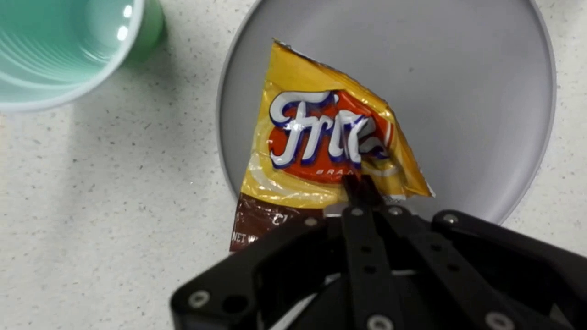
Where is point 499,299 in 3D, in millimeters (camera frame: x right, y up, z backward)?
(45, -31, -75)

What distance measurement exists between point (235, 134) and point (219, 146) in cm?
1.4

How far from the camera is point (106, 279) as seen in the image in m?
0.259

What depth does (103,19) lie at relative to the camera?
0.215 metres

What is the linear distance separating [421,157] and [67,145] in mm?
263

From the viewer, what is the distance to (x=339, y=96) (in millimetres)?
158

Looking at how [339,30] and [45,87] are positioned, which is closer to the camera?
[45,87]

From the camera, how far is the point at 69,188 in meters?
0.238

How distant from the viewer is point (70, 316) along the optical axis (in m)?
0.261

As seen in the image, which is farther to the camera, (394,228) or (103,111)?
(103,111)

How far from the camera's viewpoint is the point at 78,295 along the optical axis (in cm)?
25.8

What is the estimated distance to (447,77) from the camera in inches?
10.23

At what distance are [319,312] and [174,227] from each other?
20.2cm

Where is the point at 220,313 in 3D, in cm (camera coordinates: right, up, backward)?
(-1.8, -3.6, -8.0)

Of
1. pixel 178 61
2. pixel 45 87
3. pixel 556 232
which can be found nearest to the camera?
pixel 45 87

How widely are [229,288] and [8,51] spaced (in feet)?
0.499

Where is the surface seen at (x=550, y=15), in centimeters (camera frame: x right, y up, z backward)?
(20.1, 11.5, -26.6)

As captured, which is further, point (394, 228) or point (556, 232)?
point (556, 232)

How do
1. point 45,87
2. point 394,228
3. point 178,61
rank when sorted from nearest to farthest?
point 394,228
point 45,87
point 178,61

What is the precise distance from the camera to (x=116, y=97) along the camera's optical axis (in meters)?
0.228

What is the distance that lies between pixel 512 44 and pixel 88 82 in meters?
0.284

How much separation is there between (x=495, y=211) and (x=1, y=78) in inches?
13.40

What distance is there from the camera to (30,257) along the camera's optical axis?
0.245 meters
